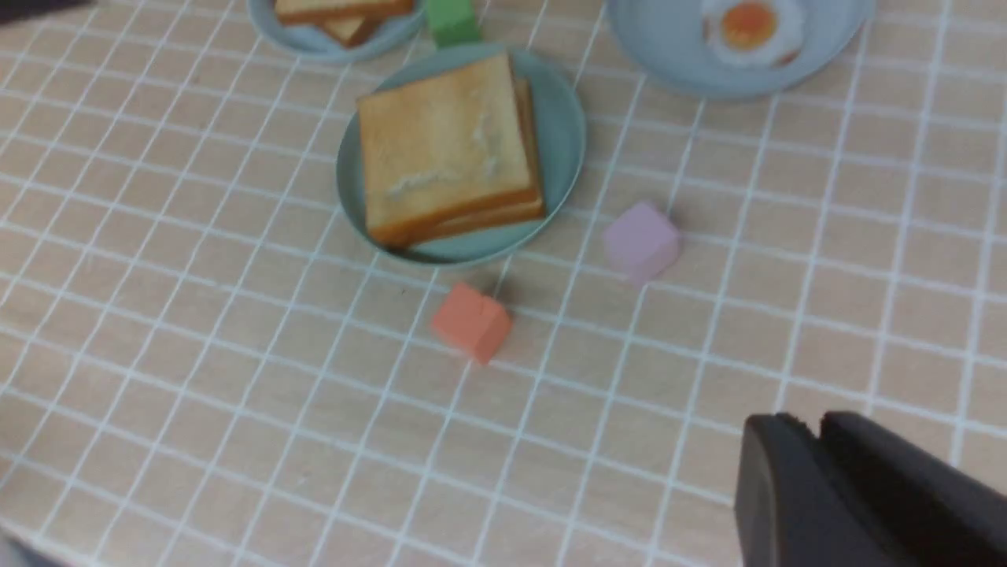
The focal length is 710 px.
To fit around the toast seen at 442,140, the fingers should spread 4.5 in.
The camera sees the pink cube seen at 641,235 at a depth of 17.6 in.
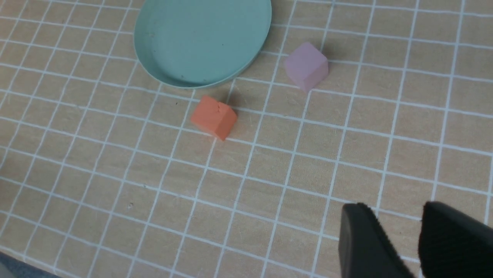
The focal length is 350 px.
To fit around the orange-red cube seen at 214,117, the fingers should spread 1.9 in.
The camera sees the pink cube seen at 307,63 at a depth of 15.1 in.
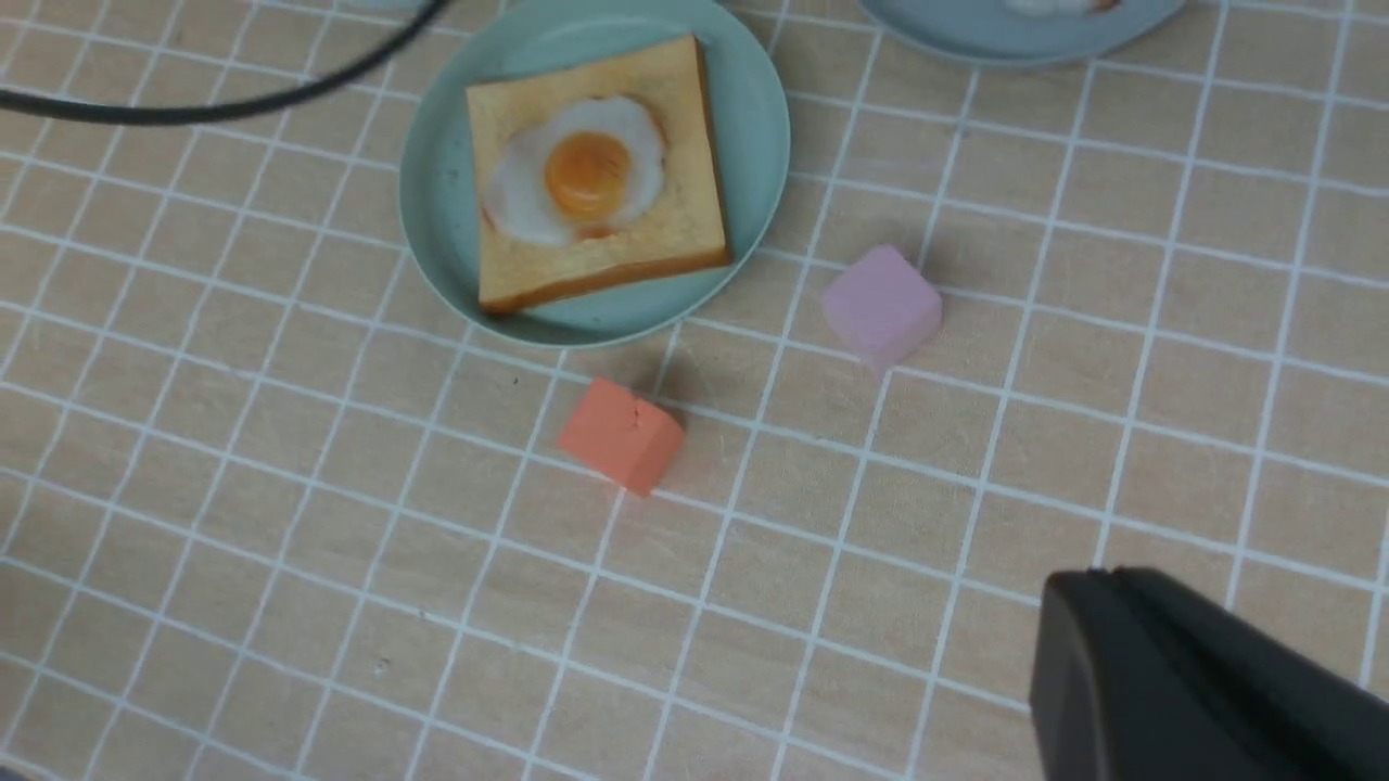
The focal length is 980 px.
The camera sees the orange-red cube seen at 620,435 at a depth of 15.7 in.
